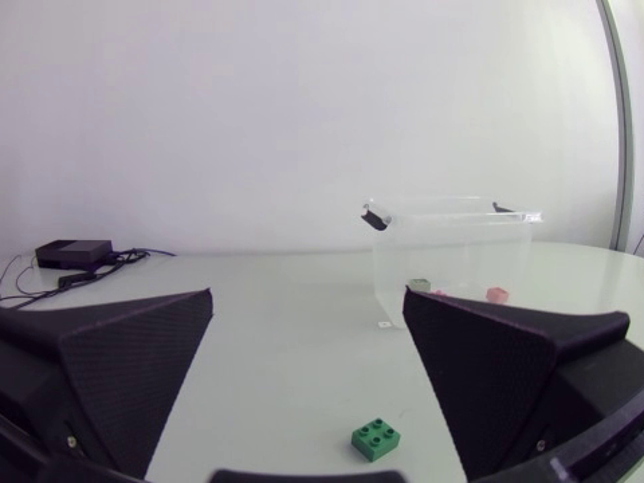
The estimated depth of the spot at (353, 395) from the camera is 31.2 cm.
Going straight from the spot at (118, 31) to the spot at (177, 326) covers 99.2 cm.
In the real scene, the spot at (65, 191) and the spot at (353, 395) are separated by 98.5 cm, point to point.
Of the two, the spot at (153, 99) and the spot at (177, 326), the one nearest the camera is the spot at (177, 326).
The spot at (65, 191) lies at roughly 70.0 cm from the camera.
